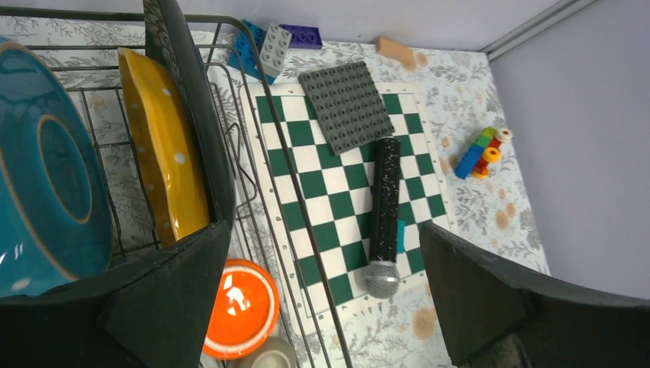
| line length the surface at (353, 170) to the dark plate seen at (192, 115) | 0.322 m |
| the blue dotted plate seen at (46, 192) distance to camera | 0.200 m |
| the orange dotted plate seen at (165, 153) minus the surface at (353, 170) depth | -0.303 m |
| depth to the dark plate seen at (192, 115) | 0.200 m |
